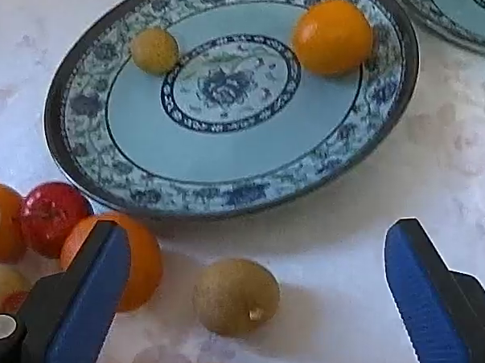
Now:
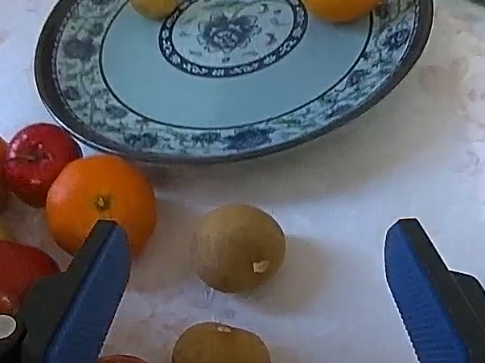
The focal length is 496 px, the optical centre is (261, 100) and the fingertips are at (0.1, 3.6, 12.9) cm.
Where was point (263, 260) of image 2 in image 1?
[258, 308]
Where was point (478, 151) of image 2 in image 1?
[463, 198]
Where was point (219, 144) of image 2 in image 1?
[218, 200]
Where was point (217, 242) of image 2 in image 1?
[216, 294]
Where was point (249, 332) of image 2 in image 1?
out of view
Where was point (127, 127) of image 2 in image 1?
[133, 183]
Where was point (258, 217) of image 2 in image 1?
[254, 269]
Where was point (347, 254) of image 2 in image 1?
[336, 299]
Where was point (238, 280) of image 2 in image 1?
[236, 327]
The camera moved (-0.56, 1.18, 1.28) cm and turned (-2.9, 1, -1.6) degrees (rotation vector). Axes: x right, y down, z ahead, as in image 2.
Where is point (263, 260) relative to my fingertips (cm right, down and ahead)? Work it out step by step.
In image 1: (258, 308)
Lens distortion: noticeable, but triangulation still works here
Without the rotation = (258, 308) rotated by (2.9, -1, 1.6) degrees = (244, 279)
Parallax in x = 244 − 263 = -19 px
Pixels from centre = 244 − 261 = -17 px
Depth = (focal length × move right − pixels from centre × move ahead) ÷ parallax = (496 × (-0.56) − (-17) × 1.28) ÷ (-19) = (-277.76 − (-21.76)) ÷ (-19) = -256 ÷ (-19) = 13.5 cm
Right of the camera ≈ 0.1 cm
Down from the camera ≈ 4.5 cm
Offset = (right, down, depth) − fingertips = (0.1, 4.5, 13.5) − (0.1, 3.6, 12.9) = (0.0, 0.9, 0.6) cm
Between the fingers? yes
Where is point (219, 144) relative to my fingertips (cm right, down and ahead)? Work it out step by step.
In image 1: (218, 200)
Lens distortion: small
Without the rotation = (218, 200) rotated by (2.9, -1, 1.6) degrees = (207, 173)
Parallax in y = 173 − 144 = 29 px
Pixels from centre = 173 − 100 = 73 px
Depth = (focal length × move down − pixels from centre × move ahead) ÷ parallax = (496 × 1.18 − 73 × 1.28) ÷ 29 = (585.28 − 93.44) ÷ 29 = 491.84 ÷ 29 = 17.0 cm
Right of the camera = (x − centre x) × depth ÷ focal length = (219 − 261) × 17.0 ÷ 496 = -1.4 cm
Down from the camera = (y − centre y) × depth ÷ focal length = (144 − 100) × 17.0 ÷ 496 = 1.5 cm
Offset = (right, down, depth) − fingertips = (-1.4, 1.5, 17.0) − (0.1, 3.6, 12.9) = (-1.5, -2.1, 4.1) cm
Between the fingers? no
